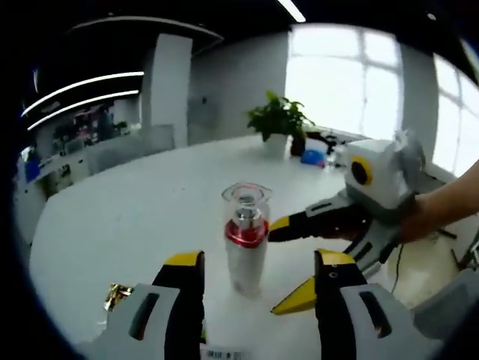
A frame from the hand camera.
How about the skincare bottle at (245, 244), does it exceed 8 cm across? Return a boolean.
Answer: false
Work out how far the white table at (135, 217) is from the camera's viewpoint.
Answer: 32.1 cm
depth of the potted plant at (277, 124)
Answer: 80.7 cm
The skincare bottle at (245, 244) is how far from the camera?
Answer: 14.1 cm
